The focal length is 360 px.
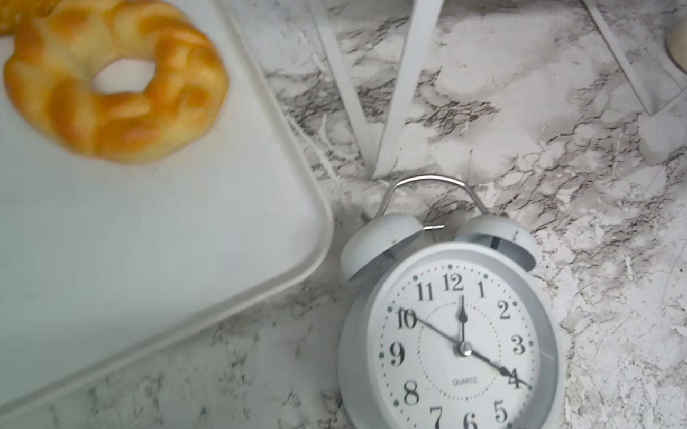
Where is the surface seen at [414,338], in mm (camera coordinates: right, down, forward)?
(32, 51, 148)

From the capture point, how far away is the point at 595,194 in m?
0.247

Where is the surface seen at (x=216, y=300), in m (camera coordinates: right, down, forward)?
(-0.064, 0.043, 0.197)

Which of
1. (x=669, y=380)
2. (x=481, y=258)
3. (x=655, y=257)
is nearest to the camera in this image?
(x=481, y=258)

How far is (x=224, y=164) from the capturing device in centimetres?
22.8

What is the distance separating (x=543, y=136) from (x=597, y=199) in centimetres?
6.2

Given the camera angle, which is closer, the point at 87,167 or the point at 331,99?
the point at 87,167

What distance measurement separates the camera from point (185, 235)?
0.209 meters

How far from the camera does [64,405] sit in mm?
175

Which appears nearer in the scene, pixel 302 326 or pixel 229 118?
pixel 302 326

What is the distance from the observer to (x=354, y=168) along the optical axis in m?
0.237

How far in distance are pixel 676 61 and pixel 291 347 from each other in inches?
17.33

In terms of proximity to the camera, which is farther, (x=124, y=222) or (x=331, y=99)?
(x=331, y=99)

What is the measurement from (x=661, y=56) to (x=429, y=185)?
0.302m

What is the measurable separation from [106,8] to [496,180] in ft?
0.824

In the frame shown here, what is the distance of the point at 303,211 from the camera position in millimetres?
222

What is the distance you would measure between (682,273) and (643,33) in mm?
242

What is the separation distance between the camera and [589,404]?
0.186 metres

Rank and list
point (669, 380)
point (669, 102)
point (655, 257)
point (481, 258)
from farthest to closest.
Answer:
1. point (669, 102)
2. point (655, 257)
3. point (669, 380)
4. point (481, 258)

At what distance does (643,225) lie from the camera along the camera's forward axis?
0.788 ft

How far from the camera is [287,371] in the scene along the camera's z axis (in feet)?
0.608

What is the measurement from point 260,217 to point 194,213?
3.4cm

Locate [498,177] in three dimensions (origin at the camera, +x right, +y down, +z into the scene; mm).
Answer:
(113, -25, 245)
